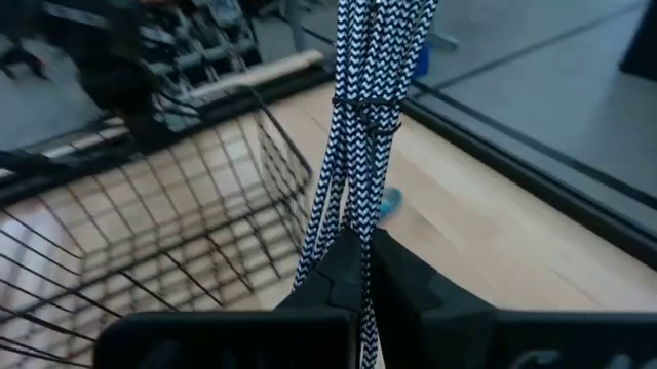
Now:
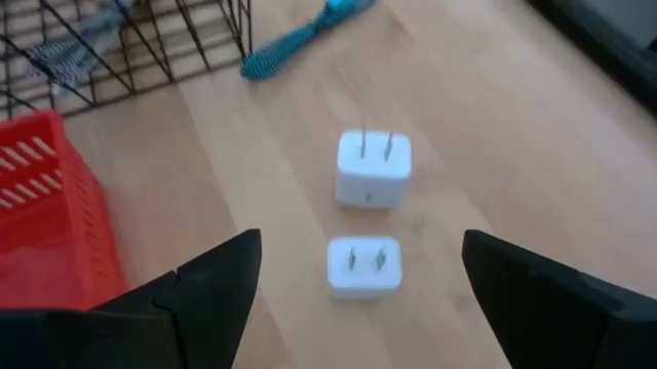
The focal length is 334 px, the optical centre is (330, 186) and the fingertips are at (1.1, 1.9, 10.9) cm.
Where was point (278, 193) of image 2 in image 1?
out of view
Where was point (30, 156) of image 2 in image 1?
out of view
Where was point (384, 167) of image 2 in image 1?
out of view
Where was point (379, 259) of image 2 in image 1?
out of view
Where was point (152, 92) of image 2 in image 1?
[236, 303]
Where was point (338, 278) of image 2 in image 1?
out of view
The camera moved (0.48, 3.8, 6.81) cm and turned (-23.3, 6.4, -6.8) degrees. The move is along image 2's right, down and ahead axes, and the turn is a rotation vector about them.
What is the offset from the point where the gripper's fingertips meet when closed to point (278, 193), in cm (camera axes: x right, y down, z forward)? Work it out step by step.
In image 1: out of view, so can't triangulate
Depth ≈ 21.3 cm
Right of the camera = (x - centre x) * depth / focal length = (278 - 330) * 21.3 / 334 = -3.3 cm
Down from the camera = (y - centre y) * depth / focal length = (193 - 186) * 21.3 / 334 = 0.4 cm
Offset = (right, down, depth) - fingertips = (-3.3, 0.4, 21.3) - (1.1, 1.9, 10.9) = (-4.4, -1.5, 10.4) cm
If I closed now, would that point be between the fingertips? no
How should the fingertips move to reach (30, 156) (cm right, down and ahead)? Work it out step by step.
In image 1: out of view, so can't triangulate
Depth ≈ 17.8 cm
Right of the camera ≈ -16.2 cm
Down from the camera ≈ -1.6 cm
Offset = (right, down, depth) - fingertips = (-16.2, -1.6, 17.8) - (1.1, 1.9, 10.9) = (-17.3, -3.5, 6.9) cm
If I closed now, would that point be between the fingertips? no
